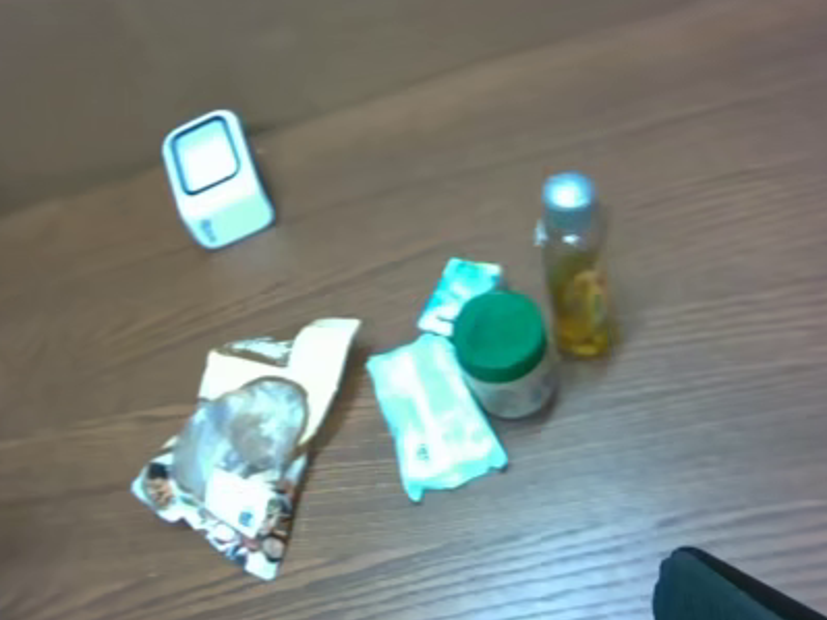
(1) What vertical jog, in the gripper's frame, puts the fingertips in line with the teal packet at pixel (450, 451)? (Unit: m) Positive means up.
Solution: -0.220
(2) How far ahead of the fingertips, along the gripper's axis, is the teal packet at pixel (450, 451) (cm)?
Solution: 35.3
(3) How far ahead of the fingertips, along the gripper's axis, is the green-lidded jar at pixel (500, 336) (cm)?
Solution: 35.5
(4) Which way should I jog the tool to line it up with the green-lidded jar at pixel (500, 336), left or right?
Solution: right
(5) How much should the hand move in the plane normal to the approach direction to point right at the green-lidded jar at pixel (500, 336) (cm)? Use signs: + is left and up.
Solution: (-11.3, -12.6)
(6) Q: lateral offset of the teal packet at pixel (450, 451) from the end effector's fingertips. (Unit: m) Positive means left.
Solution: -0.084
